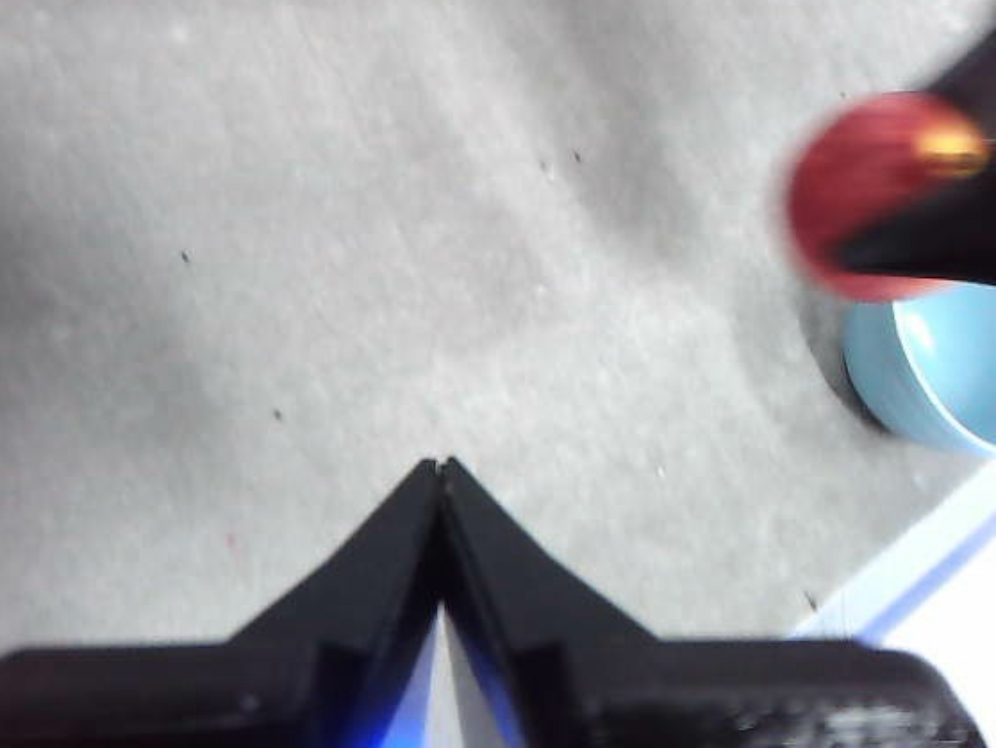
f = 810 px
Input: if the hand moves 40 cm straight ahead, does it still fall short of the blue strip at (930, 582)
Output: no
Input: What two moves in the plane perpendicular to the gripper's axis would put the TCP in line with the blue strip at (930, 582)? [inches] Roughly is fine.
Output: right 10 and down 8
